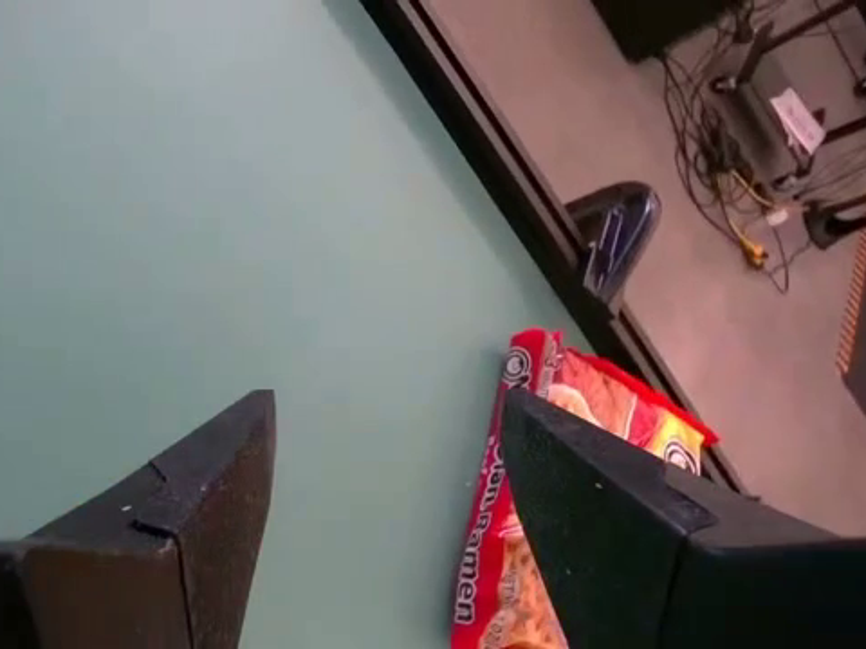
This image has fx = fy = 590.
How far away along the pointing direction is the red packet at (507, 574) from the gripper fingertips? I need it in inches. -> About 2.6 in along the axis.
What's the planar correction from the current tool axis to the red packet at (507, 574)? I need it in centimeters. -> Shift 4.4 cm to the right and 9.7 cm down.
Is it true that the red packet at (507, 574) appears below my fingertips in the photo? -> Yes.
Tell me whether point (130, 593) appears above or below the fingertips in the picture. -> Point (130, 593) appears below the fingertips in the picture.
